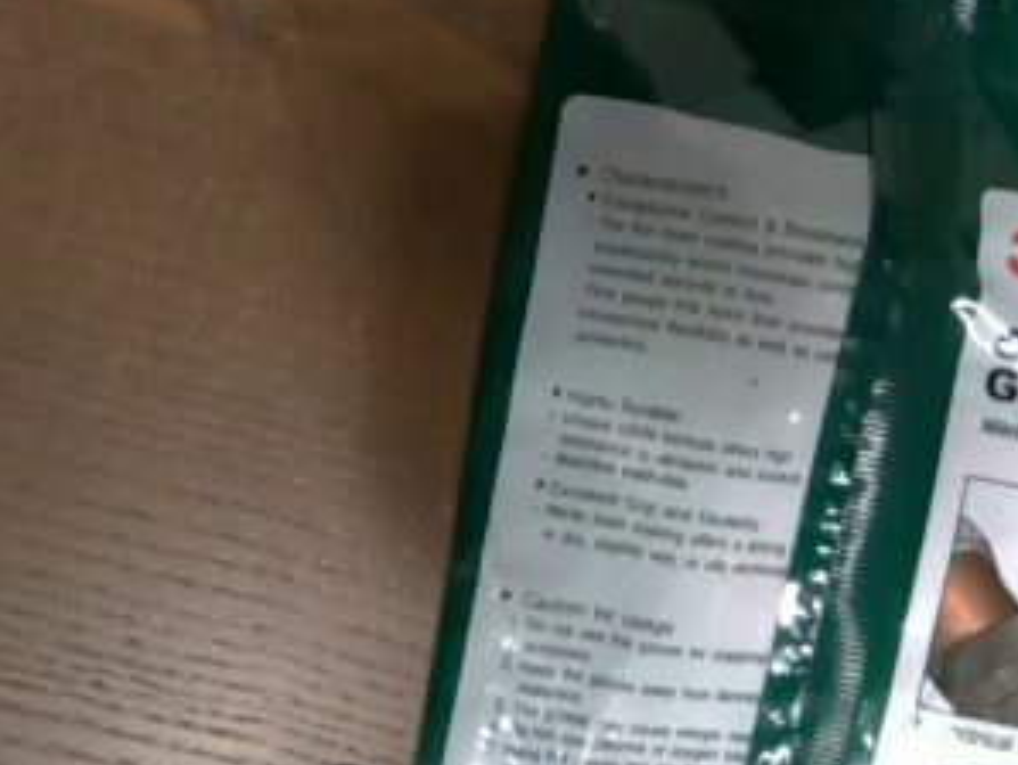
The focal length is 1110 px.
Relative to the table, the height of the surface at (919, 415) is 0.016 meters.
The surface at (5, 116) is 0.000 meters above the table.
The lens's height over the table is 0.188 meters.
